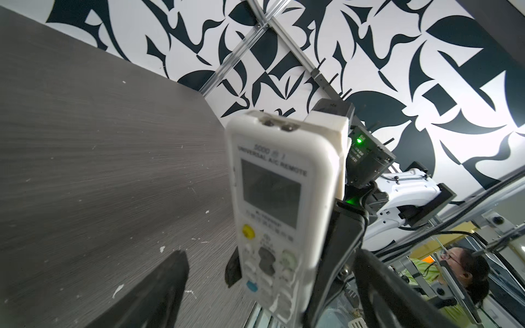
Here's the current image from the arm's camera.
**What translation, sideways and vertical only, points the jaws at the white remote control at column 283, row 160? [centimetres] Return JSON. Positive means left and down.**
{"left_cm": -1, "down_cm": -6}

